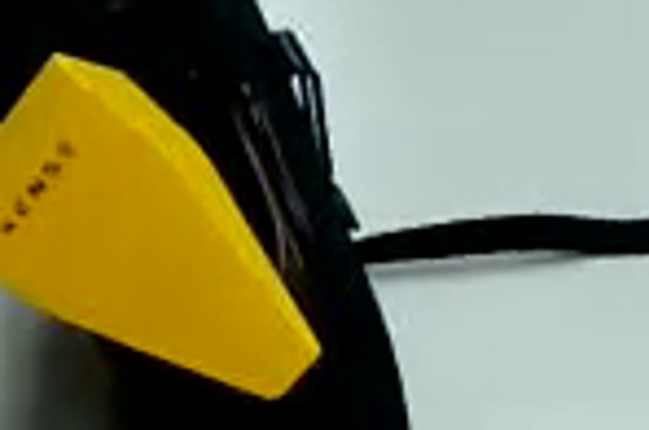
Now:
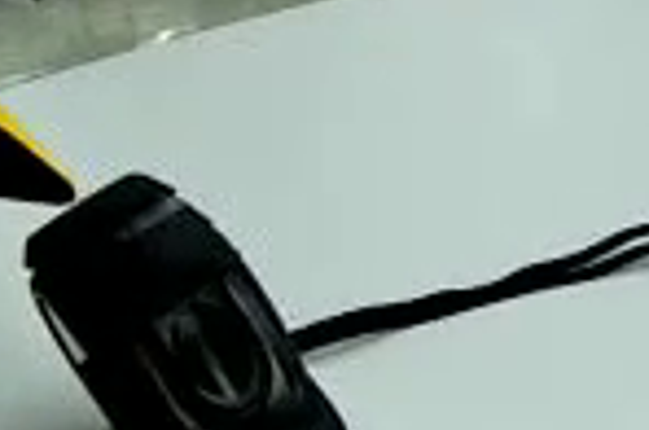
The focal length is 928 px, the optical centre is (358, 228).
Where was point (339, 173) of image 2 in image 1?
[589, 55]
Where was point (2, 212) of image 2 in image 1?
hidden
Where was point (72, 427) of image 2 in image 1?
hidden
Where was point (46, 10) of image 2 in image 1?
out of view
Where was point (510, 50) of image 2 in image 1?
out of view
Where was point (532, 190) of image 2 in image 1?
out of view
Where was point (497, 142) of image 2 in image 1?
out of view
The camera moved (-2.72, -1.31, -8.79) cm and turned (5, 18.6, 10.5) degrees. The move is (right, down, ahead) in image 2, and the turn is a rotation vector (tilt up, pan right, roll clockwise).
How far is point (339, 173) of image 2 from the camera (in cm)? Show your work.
Match in image 1: (589, 55)
Lens distortion: too large to triangulate
Depth by eye ≈ 44.0 cm
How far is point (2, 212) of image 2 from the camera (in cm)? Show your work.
Match in image 1: hidden, so can't triangulate
Depth by eye ≈ 43.4 cm
